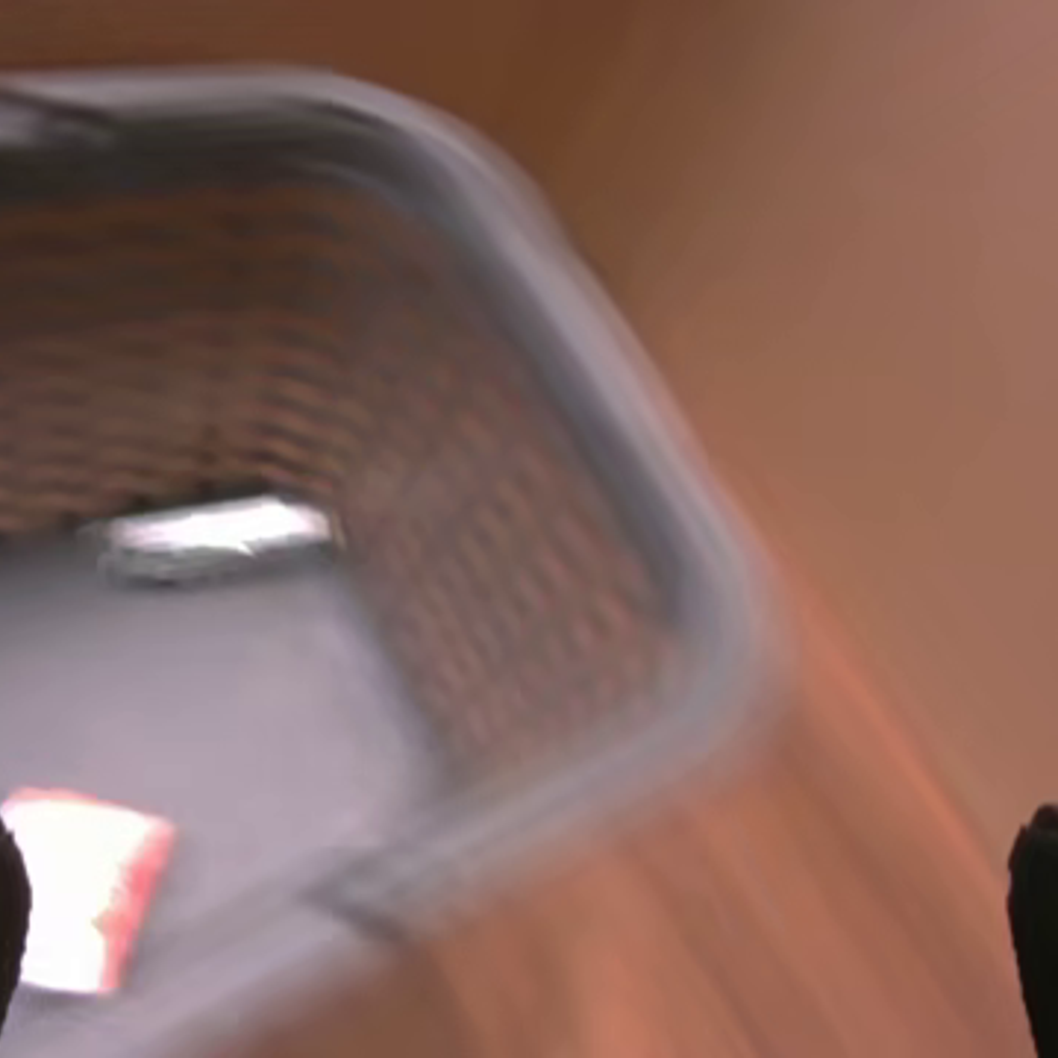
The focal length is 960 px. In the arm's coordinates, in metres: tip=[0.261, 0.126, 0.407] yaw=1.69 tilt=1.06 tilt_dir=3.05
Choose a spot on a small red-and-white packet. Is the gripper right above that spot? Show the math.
Small red-and-white packet: at (92, 841)
Going straight down, the gripper lands: below the image
Gap right in the image ≈ -0.060 m
Gap up in the image ≈ 0.087 m
Image right, in the arm's axes = (cos(yaw), sin(yaw)) = (cos(1.69), sin(1.69)) = (-0.119, 0.993)
Image up, in the arm's axes = (-sin(yaw), cos(yaw)) = (-0.993, -0.119)
Move = gap right × image right + gap up × image up = -0.060 × (-0.119, 0.993) + 0.087 × (-0.993, -0.119) = (-0.079, -0.070) m
Target = tip + move = (0.261, 0.126) + (-0.079, -0.070) = (0.182, 0.056) m
Distance to move = √((-0.079)² + (-0.070)²) = 0.106 m
Lined up (within 0.02 m)? 0.106 ≥ 0.02, so no
